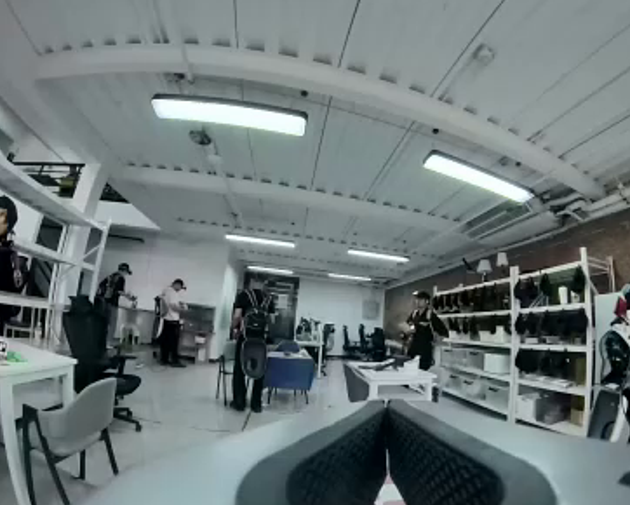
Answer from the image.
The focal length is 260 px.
In this image, the depth of pixel (237, 270) is roughly 6.1 m.
In this image, the depth of pixel (147, 249) is roughly 5.4 m.
In this image, the depth of pixel (568, 114) is roughly 1.4 m.
In this image, the depth of pixel (301, 201) is roughly 3.7 m.
In this image, the depth of pixel (350, 380) is roughly 2.2 m.
